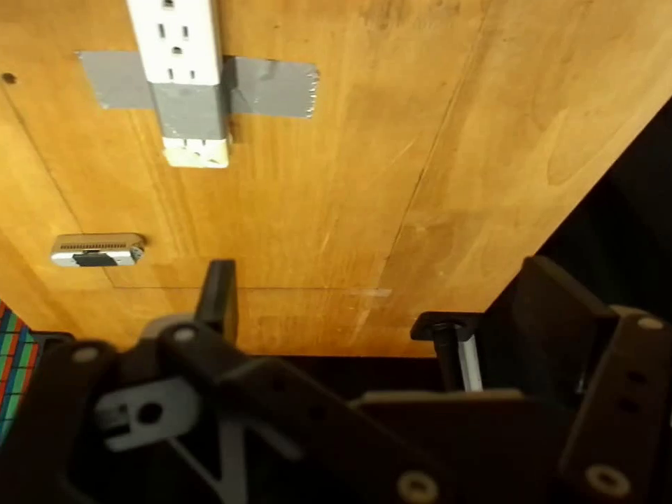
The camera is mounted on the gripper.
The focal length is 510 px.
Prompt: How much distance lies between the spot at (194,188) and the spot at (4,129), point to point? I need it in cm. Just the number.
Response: 14.7

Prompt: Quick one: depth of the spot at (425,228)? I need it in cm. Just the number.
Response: 50.2

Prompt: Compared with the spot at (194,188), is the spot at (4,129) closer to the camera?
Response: Yes

